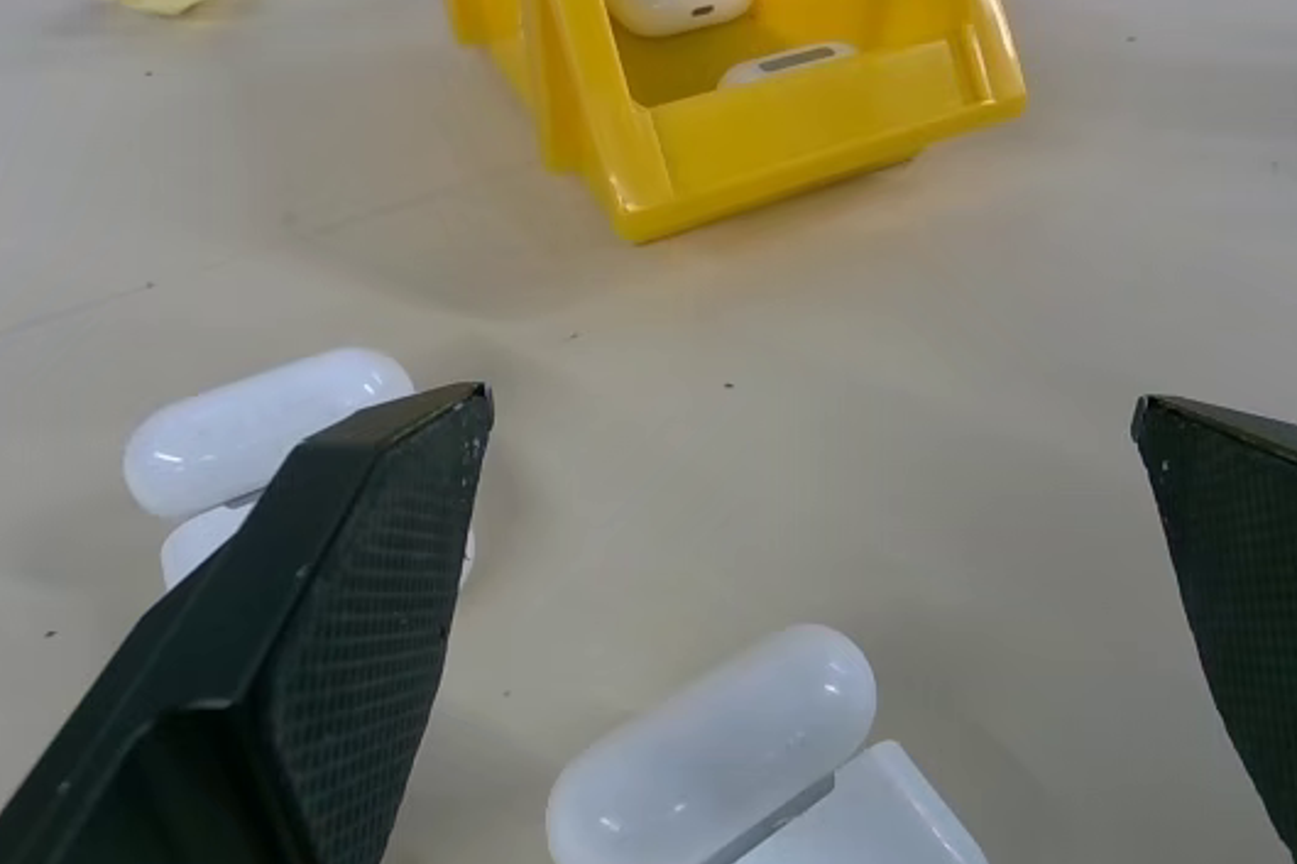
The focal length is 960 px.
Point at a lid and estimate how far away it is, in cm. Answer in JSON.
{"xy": [688, 774], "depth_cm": 13.3}
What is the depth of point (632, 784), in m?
0.132
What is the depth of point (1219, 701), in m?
0.085
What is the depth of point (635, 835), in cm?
12.9
